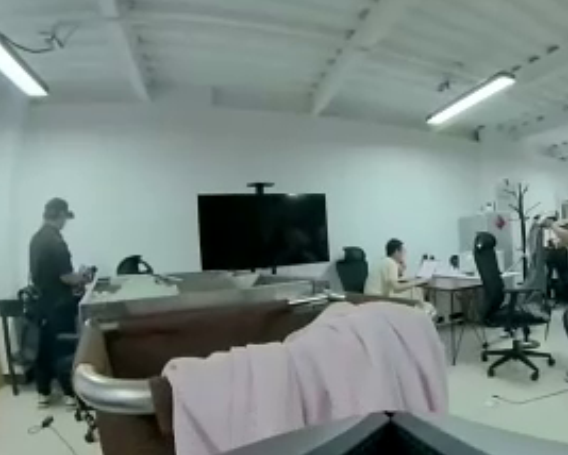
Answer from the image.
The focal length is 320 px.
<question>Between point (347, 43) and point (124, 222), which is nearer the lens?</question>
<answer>point (347, 43)</answer>
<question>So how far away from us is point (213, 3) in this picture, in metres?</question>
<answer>approx. 2.2 m</answer>
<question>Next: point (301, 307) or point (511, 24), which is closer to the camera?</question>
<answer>point (301, 307)</answer>
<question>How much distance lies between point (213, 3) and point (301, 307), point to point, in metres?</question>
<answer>approx. 2.5 m</answer>
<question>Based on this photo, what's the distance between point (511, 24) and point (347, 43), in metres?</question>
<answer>approx. 1.4 m</answer>
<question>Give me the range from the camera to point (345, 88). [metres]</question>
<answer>approx. 3.4 m</answer>
